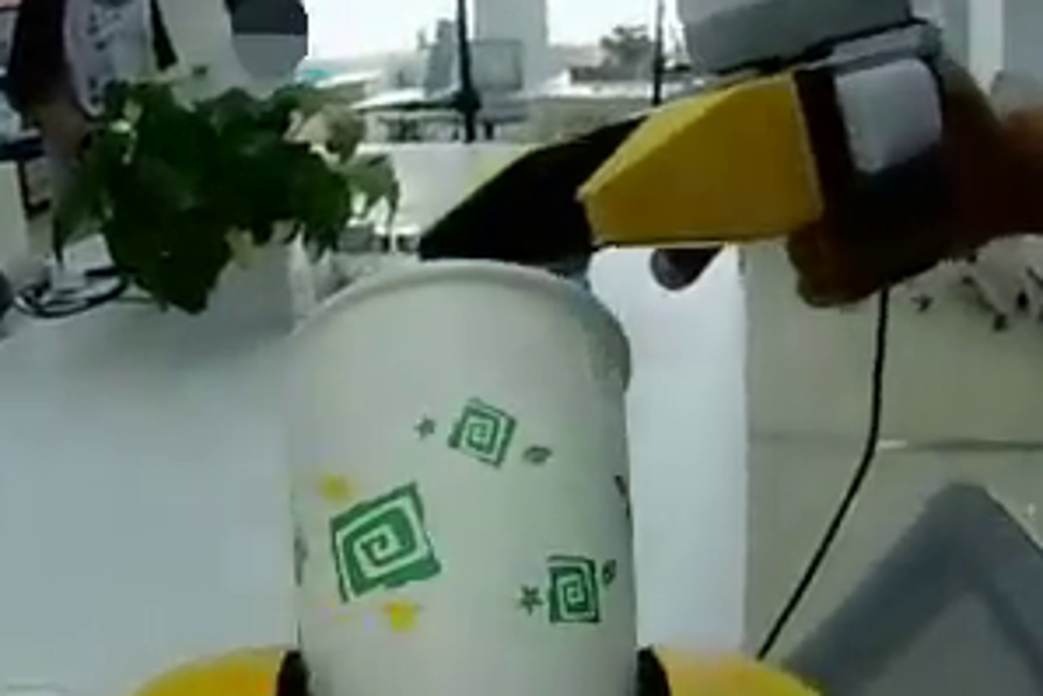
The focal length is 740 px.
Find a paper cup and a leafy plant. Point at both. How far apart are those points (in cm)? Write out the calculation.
Paper cup: at (460, 386), depth: about 11.0 cm
Leafy plant: at (187, 183), depth: about 70.7 cm
Difference across the image: about 31.0 cm
Depth difference = 70.7 - 11.0 = 59.7 cm
Total distance = sqrt(difference across the image^2 + depth difference^2) = sqrt(31.0^2 + 59.7^2) = 67.3 cm
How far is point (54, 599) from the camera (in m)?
0.43
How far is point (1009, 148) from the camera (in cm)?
19.5
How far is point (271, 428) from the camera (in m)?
0.65
